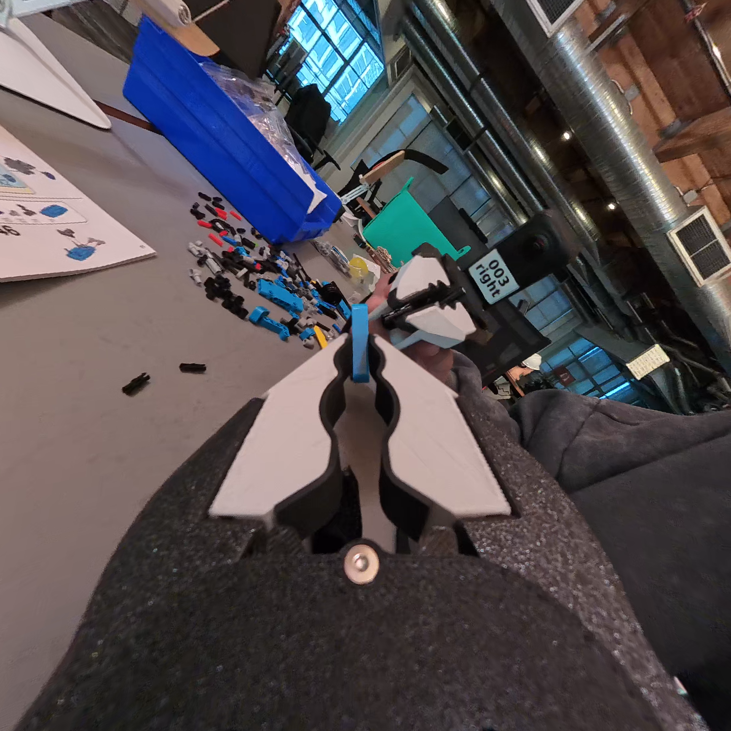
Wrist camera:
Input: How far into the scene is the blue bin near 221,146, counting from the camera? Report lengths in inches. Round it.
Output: The z-distance from the camera to the blue bin near 221,146 is 16 in.
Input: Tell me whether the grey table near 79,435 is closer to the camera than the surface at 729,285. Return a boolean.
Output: True
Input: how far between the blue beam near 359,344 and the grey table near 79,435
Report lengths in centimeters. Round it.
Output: As the crow flies, the blue beam near 359,344 to the grey table near 79,435 is 14 cm.
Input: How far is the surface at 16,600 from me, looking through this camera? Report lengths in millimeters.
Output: The distance from the camera to the surface at 16,600 is 101 mm.
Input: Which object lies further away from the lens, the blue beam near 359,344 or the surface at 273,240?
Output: Between the blue beam near 359,344 and the surface at 273,240, the one lying at greater depth is the surface at 273,240.
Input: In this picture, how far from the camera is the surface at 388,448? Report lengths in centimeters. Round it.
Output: The camera is separated from the surface at 388,448 by 8 cm.
